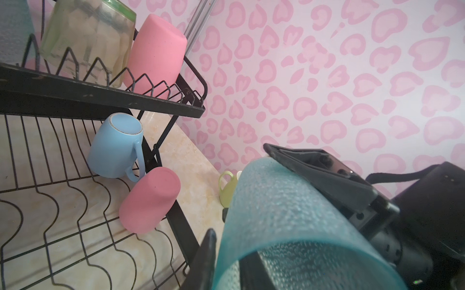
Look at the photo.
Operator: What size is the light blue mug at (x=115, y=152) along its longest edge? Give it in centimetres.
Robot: Probably 12.1 cm.
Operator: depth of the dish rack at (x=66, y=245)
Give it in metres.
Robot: Maybe 0.233 m.
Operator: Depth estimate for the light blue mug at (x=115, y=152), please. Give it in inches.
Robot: It's about 11.5 in away.
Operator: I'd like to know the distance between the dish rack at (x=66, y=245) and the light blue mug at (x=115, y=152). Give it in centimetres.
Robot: Estimated: 13.9 cm.
